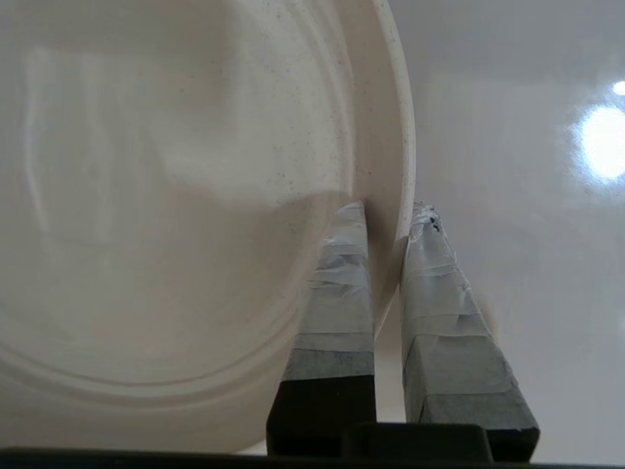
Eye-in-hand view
- camera range to pixel (193, 113): 197 mm
- pixel (149, 278) camera distance: 213 mm
- camera-to-pixel (50, 70) distance: 200 mm
- camera proximity pixel (323, 189) vs pixel (62, 238): pixel (323, 189)
- pixel (176, 301) camera distance: 212 mm
- pixel (115, 55) camera range: 197 mm
